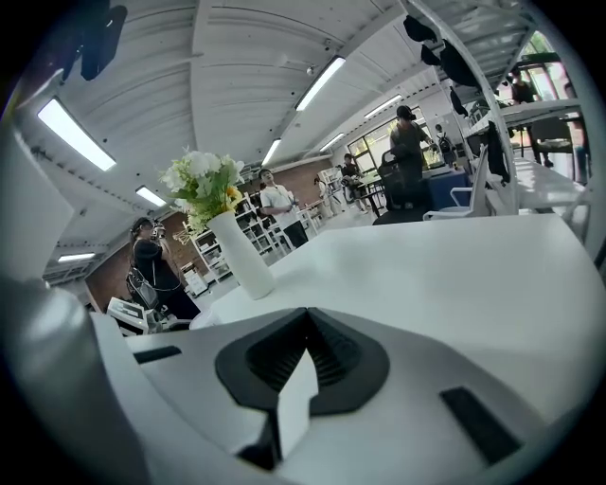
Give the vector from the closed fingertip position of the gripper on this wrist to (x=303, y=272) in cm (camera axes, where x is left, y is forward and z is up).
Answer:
(0.6, 29.5, -4.2)

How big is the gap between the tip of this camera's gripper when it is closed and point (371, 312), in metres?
0.138

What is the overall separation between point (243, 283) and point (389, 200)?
5.557ft

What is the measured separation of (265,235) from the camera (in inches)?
173.22

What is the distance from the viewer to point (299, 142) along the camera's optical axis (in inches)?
163.77

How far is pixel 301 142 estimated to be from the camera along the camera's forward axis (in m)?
4.222

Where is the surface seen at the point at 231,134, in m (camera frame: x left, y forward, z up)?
(1.567, 2.351, 2.131)

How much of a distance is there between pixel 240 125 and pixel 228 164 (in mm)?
3075

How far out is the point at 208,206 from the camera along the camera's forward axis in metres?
0.274

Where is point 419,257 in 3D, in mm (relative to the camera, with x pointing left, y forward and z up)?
(-216, 235, -35)

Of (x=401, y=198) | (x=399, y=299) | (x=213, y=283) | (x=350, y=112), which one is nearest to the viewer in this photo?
(x=399, y=299)

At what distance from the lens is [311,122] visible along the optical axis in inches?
124.82

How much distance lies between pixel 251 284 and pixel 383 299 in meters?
0.298

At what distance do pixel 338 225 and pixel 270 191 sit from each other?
2221 millimetres

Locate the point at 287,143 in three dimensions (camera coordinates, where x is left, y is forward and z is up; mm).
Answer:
(627, 3868, 2904)

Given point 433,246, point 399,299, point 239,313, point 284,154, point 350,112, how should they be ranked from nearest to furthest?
1. point 399,299
2. point 433,246
3. point 239,313
4. point 350,112
5. point 284,154

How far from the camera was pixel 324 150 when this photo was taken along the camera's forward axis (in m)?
4.692

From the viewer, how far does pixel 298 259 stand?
1.674 ft

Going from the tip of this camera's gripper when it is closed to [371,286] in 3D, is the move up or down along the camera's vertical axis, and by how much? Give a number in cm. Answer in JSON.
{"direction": "down", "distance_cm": 3.1}

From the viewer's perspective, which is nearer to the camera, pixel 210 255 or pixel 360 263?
pixel 360 263

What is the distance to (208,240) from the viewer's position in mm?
3654

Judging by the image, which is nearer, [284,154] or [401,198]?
[401,198]

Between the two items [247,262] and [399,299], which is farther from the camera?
[247,262]

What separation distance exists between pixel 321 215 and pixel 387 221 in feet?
13.159

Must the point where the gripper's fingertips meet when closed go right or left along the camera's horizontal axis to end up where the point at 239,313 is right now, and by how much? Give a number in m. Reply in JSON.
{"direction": "left", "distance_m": 0.171}

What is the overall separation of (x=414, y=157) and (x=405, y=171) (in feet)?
0.577

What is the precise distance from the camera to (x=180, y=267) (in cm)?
327.2
